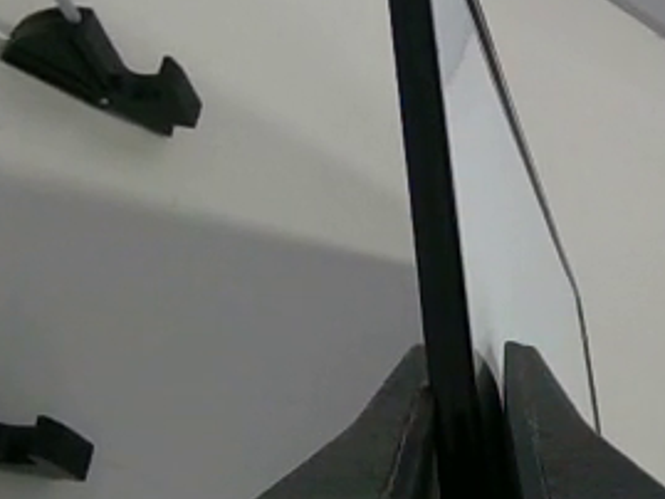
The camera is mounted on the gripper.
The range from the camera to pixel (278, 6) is 19 in.
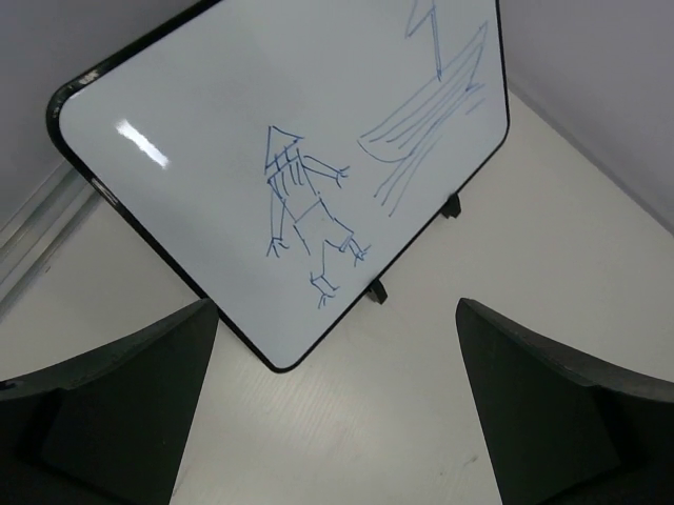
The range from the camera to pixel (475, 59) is 17 in.
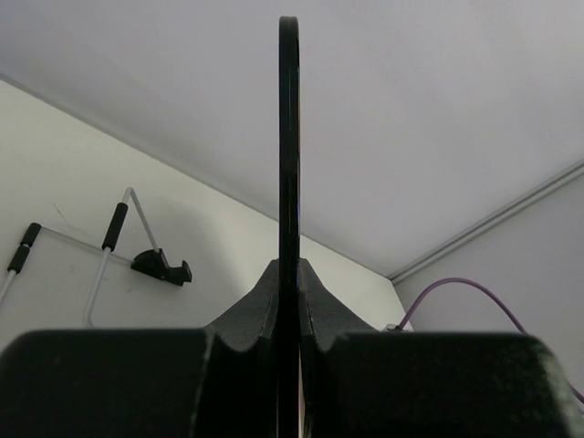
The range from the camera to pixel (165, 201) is 22 in.
